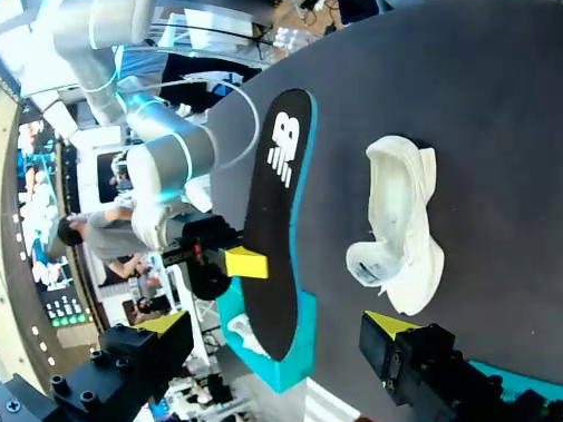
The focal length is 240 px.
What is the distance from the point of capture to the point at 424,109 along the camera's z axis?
315 millimetres

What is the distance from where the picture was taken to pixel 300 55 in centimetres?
50.6

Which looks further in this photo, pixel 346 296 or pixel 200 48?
pixel 200 48

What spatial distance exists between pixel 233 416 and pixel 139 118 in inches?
203.07

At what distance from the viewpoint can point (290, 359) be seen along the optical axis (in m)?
0.542

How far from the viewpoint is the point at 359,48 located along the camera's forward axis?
14.95 inches

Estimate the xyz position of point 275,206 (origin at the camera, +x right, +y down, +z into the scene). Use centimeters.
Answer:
(-0.4, -0.4, 18.9)

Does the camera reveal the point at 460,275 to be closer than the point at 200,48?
Yes

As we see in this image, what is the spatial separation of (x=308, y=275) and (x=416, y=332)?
55.0 centimetres

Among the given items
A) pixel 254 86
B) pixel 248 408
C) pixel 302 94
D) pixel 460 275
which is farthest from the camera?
pixel 248 408

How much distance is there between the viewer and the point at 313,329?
587 millimetres

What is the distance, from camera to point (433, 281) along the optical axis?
1.000 ft

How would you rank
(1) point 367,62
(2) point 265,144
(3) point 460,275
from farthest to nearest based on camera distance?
(1) point 367,62
(3) point 460,275
(2) point 265,144

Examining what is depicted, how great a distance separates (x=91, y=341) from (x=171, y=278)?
17.901 feet

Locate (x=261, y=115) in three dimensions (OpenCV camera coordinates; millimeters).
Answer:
(-59, -289, 669)

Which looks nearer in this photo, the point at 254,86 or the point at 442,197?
the point at 442,197

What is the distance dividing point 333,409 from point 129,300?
6.475m

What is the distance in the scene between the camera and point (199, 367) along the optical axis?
3.722 m

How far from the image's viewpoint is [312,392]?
1869mm

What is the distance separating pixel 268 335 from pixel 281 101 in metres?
0.225

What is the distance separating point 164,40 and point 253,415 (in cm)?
627.8

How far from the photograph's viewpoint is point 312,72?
0.490m

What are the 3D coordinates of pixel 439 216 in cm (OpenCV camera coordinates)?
(25.8, 0.5, 32.2)
